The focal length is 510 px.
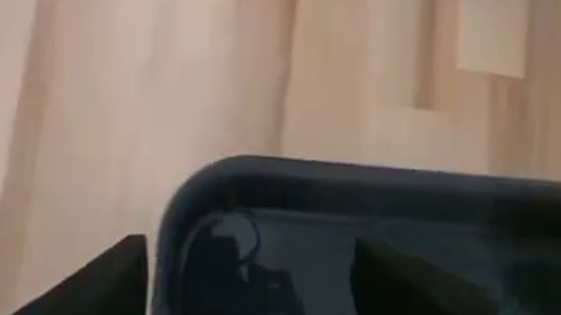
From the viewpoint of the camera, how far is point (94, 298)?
70mm

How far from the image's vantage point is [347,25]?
0.297 metres

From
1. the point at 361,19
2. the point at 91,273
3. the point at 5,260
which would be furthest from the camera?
the point at 361,19

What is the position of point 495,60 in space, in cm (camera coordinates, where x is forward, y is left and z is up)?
(31.3, -12.2, 5.6)

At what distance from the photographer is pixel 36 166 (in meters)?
0.244

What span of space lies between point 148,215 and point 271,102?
9.0cm

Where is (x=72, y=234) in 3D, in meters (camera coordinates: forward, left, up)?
(0.243, 0.105, -0.039)

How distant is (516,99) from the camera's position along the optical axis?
311 millimetres

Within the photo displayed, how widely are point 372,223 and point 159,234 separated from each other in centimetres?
11.0

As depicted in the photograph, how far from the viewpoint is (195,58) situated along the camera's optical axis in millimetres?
274

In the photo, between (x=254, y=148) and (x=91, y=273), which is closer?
(x=91, y=273)

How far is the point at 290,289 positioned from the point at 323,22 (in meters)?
0.148

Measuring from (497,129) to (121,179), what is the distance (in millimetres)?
211

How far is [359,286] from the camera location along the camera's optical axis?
0.106 m

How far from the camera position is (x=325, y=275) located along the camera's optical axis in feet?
0.853

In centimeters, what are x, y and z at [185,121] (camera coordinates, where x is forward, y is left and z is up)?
(26.6, 5.1, 1.9)

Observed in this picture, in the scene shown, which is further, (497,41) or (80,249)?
(497,41)

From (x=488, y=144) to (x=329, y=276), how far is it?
0.120 meters

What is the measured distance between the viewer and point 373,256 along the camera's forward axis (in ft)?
0.321

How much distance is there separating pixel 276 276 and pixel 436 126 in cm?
12.5

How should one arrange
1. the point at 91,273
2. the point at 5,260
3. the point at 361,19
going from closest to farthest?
1. the point at 91,273
2. the point at 5,260
3. the point at 361,19

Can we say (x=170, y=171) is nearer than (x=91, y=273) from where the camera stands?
No

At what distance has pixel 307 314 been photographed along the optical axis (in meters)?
0.254
